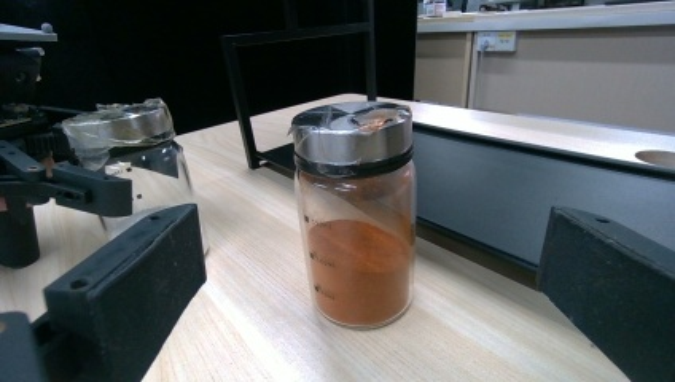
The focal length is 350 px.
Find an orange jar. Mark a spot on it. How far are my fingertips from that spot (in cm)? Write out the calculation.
Where the fingertips would meet: pixel (364, 211), depth ≈ 11.2 cm
Orange jar: pixel (355, 215), depth ≈ 16.2 cm
Forward = object depth - fingertip depth = 16.2 - 11.2 = 5.0 cm
Right of the fingertips ≈ 0.0 cm
Down from the fingertips ≈ 0.5 cm
Distance = √(forward² + right² + down²) = √(5.0² + 0.0² + 0.5²) = 5.0 cm
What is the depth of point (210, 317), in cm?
20.8
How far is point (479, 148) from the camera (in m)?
0.387
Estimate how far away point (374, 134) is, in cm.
14.8
